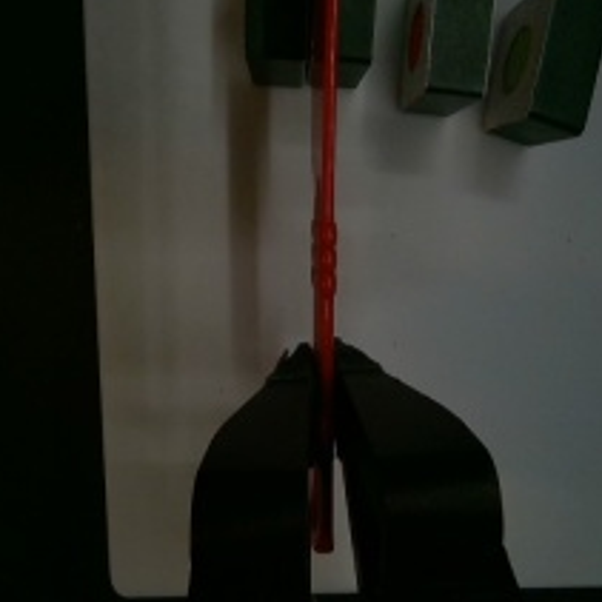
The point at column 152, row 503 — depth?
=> Approximately 174 mm.
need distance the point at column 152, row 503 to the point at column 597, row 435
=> That's roughly 178 mm.
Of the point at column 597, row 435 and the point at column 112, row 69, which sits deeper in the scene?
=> The point at column 597, row 435 is the farther one.
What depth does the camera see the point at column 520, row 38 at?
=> About 141 mm from the camera.
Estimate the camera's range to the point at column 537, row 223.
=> The camera is 166 mm from the point at column 537, row 223.
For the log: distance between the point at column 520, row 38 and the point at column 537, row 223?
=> About 52 mm apart.
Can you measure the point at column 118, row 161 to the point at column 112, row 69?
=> My estimate is 23 mm.
